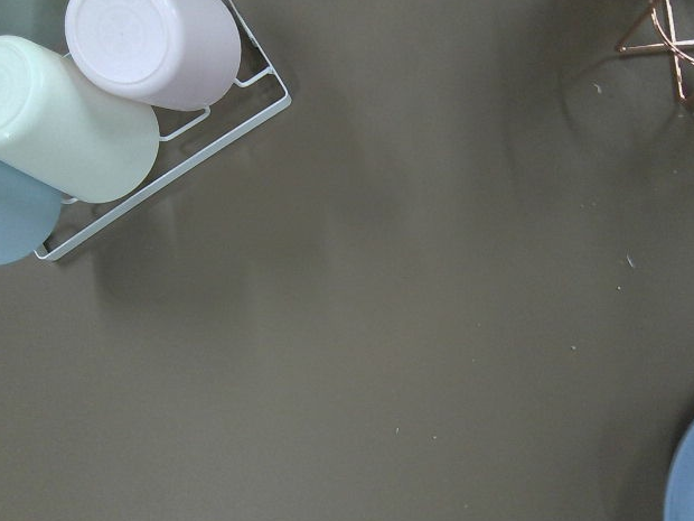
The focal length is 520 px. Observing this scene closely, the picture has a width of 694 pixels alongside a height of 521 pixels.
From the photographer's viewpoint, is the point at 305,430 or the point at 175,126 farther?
the point at 175,126

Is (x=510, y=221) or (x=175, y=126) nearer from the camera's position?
(x=510, y=221)

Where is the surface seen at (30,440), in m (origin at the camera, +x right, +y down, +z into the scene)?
(-0.247, 0.141, 0.404)

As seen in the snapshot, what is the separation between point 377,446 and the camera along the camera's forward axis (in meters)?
0.378

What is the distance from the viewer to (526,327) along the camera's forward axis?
374 mm

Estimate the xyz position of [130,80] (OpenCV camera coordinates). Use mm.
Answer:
(-105, -88, 252)

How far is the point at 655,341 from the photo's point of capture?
0.365 metres

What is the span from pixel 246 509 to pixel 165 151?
11.00 inches

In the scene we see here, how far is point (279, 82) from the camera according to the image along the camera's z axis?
40.3 cm

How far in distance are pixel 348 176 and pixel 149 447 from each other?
25.6 cm

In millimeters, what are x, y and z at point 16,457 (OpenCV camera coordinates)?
(-259, 154, 404)

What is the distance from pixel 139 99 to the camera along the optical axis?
0.265 metres

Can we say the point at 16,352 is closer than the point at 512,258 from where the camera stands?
No

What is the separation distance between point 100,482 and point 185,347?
0.399 ft

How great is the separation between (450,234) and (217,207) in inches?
7.06

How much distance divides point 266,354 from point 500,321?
6.86 inches

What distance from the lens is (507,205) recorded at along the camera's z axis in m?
0.382

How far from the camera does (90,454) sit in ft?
1.308

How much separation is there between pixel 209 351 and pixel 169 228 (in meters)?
0.101

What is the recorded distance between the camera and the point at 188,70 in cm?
26.3

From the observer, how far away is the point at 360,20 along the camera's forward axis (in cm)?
40.3
